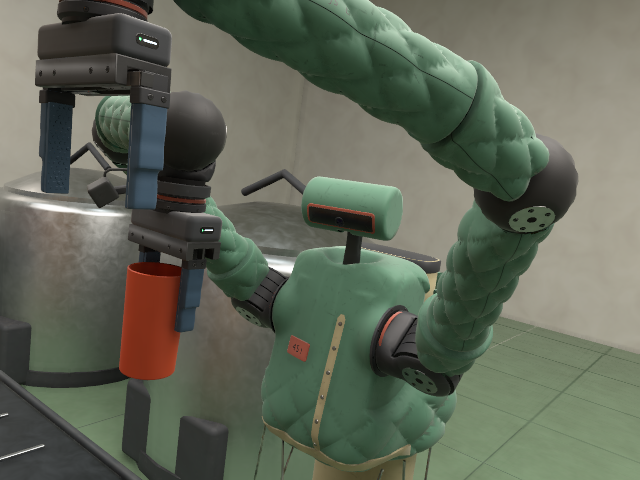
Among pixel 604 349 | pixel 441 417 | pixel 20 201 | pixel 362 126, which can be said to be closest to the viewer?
pixel 441 417

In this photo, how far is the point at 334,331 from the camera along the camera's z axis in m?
1.166

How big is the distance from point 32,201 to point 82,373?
1053 millimetres

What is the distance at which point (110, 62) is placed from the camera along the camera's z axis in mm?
371

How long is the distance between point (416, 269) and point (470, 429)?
8.311ft

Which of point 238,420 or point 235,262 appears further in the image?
point 238,420

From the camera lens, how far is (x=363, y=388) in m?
1.131

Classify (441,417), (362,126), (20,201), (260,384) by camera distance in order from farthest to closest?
(362,126), (20,201), (260,384), (441,417)

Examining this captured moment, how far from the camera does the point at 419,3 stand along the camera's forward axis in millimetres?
7130

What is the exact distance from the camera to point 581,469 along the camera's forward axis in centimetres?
306.0

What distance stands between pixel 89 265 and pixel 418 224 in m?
4.844

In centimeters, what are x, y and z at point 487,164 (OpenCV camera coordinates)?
(17.1, -7.7, 55.3)

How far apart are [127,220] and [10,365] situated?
3.434ft

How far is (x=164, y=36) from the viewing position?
1.291ft

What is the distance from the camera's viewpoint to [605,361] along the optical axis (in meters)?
5.244

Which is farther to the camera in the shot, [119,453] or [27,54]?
[27,54]

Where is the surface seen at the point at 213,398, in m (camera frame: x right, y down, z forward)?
(-0.443, 0.659, 2.260)

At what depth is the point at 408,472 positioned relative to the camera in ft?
4.492

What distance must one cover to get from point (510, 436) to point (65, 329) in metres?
2.761

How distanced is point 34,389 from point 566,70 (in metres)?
5.934

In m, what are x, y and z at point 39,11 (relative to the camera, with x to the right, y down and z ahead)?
(-2.716, -2.212, 5.263)

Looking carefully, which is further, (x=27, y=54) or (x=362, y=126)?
(x=362, y=126)

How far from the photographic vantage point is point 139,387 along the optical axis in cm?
252.3
